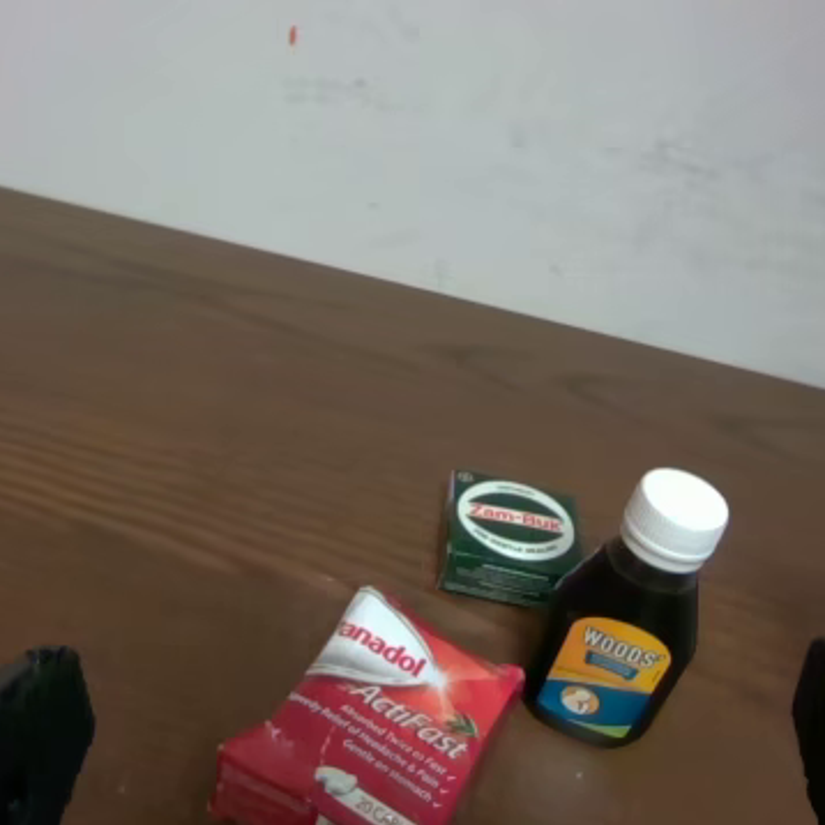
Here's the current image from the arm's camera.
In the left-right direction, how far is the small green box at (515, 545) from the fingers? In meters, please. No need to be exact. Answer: Right 0.04 m.
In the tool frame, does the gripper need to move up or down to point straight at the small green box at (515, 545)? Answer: Down.
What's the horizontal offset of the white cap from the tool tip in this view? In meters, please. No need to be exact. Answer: Right 0.08 m.
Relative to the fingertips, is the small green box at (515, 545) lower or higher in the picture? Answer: Higher.
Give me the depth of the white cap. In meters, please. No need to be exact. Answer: About 0.23 m.
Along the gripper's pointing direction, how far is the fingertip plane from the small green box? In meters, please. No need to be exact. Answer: About 0.21 m.
